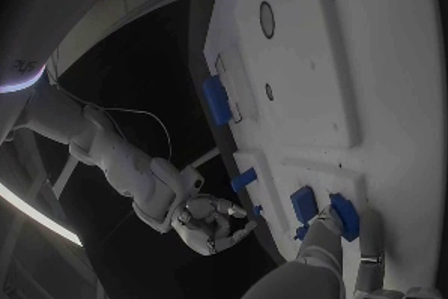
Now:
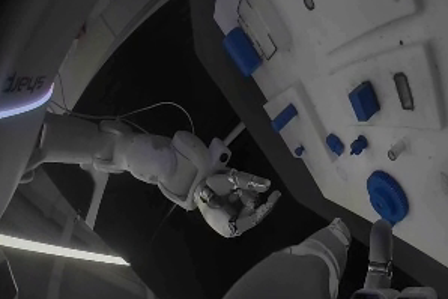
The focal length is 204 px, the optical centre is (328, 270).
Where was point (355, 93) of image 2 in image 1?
[296, 197]
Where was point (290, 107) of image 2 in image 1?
[252, 171]
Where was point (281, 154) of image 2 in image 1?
[247, 203]
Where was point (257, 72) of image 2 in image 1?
[231, 123]
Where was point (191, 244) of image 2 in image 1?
[150, 251]
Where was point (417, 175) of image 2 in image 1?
[348, 277]
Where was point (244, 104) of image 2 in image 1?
[220, 139]
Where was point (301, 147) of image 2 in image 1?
[260, 207]
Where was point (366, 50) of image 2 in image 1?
[313, 156]
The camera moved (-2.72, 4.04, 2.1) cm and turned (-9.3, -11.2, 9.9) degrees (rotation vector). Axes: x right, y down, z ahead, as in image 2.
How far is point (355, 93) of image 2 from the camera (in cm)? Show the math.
Same point in image 1: (296, 197)
Lens distortion: too large to triangulate
Depth ≈ 13.9 cm
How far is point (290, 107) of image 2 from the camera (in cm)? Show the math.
Same point in image 1: (252, 171)
Lens distortion: too large to triangulate
Depth ≈ 24.4 cm
